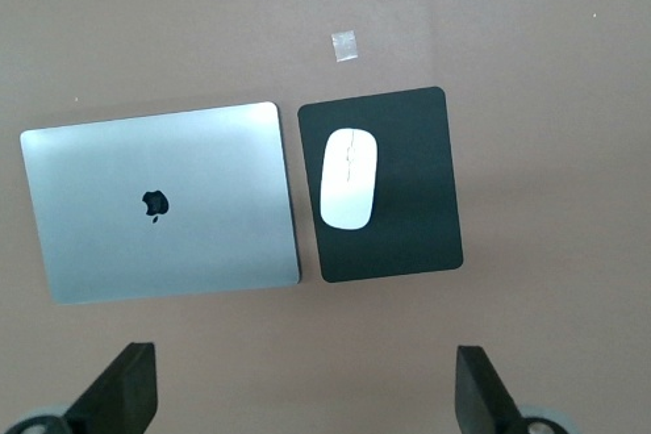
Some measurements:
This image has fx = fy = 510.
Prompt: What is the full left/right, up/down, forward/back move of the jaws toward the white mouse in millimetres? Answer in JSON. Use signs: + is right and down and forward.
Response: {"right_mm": 20, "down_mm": -13, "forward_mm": 393}

